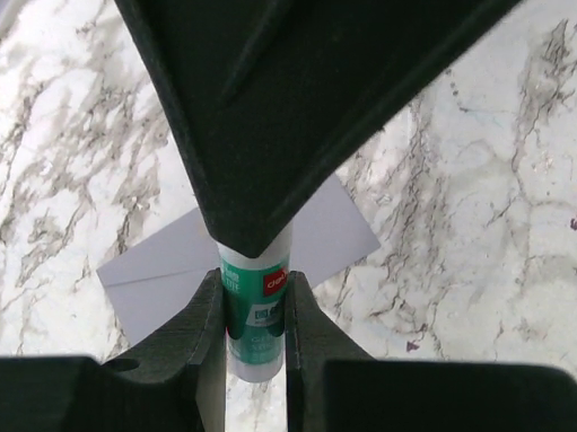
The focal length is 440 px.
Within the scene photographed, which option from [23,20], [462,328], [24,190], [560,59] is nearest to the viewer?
[462,328]

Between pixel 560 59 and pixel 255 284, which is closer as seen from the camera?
pixel 255 284

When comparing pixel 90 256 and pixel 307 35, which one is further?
pixel 90 256

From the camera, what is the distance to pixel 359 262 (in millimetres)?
354

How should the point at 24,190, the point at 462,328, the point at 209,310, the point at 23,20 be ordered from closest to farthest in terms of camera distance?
the point at 209,310
the point at 462,328
the point at 24,190
the point at 23,20

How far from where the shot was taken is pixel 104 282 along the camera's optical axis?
38.2cm

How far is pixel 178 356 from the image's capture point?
77 mm

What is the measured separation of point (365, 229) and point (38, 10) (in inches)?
16.20

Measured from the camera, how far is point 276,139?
0.084 metres

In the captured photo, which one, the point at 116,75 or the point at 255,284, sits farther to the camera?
the point at 116,75

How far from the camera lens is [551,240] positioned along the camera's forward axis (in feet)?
1.096

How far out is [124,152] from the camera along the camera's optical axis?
409 mm

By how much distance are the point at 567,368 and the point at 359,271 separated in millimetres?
162

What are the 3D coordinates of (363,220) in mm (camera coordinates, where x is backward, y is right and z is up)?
(-359, 60, -4)

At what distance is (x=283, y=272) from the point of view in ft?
0.396

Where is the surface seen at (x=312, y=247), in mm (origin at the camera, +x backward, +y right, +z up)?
(-360, 19, -26)

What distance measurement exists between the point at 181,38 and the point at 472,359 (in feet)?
1.064

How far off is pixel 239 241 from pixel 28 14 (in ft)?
1.637

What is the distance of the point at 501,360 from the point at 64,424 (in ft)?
1.152

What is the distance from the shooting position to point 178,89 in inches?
3.16

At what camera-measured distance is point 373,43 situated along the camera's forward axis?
0.071 m

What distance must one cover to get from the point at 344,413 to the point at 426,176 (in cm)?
34.8

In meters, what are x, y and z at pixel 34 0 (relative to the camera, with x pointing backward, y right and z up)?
(-0.467, -0.271, 0.230)
